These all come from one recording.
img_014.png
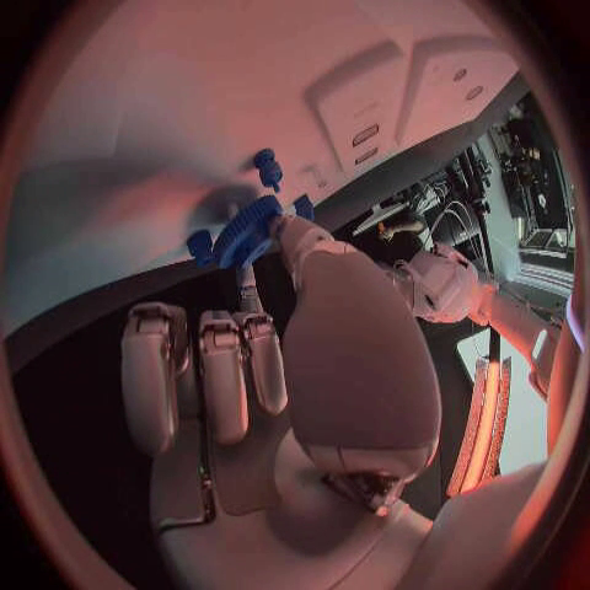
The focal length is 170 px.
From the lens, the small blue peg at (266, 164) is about 3.4 inches away.
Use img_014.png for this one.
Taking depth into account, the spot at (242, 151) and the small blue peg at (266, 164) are 0.6 inches apart.
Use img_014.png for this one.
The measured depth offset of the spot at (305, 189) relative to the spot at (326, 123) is 3.6 inches.
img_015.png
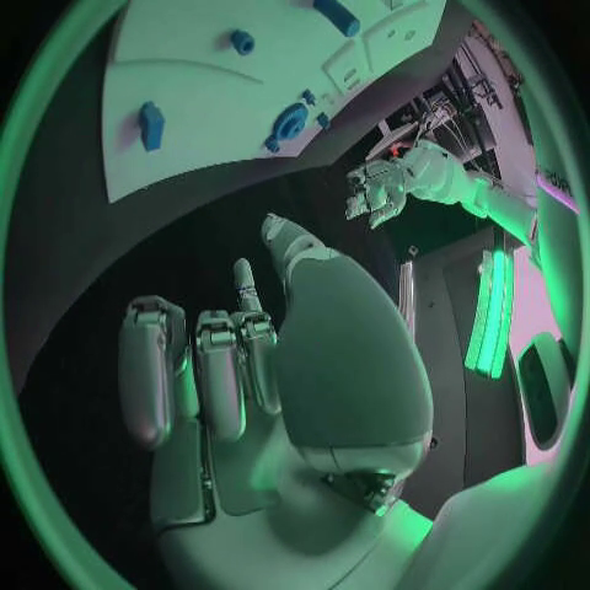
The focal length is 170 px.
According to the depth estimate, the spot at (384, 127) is 41.5 inches from the camera.
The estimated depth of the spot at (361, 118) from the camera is 14.3 inches.
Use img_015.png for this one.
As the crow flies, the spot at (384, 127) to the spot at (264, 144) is 61.9 inches.
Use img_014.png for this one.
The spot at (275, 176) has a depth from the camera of 3.5 inches.
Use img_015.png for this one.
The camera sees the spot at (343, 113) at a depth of 11.2 inches.
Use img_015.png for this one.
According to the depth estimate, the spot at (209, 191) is 9.8 inches from the camera.
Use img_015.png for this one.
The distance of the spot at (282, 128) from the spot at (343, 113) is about 8.2 inches.
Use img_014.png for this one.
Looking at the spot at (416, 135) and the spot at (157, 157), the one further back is the spot at (416, 135).
